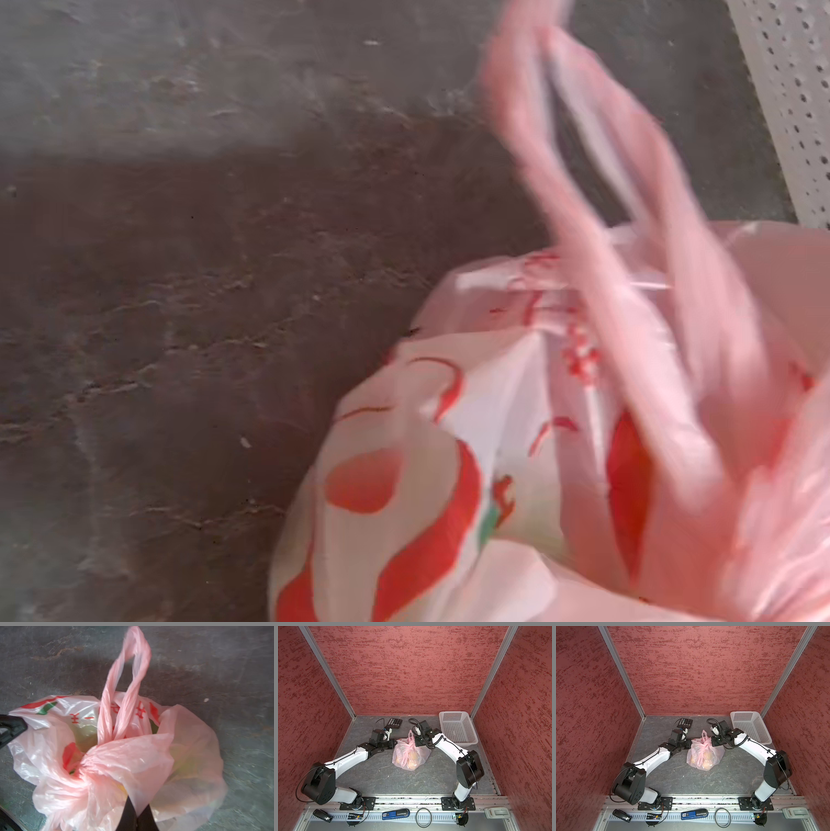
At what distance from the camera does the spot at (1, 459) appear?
Close to 7.5 inches.
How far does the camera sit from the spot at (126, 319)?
Roughly 8.6 inches.
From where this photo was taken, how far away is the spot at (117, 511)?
I'd say 8.0 inches.
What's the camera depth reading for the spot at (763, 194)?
That's 16.7 inches.
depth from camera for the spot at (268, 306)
The camera is 9.7 inches from the spot at (268, 306).
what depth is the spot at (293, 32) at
It's about 11.0 inches away.
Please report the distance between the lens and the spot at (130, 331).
It's about 8.6 inches away.
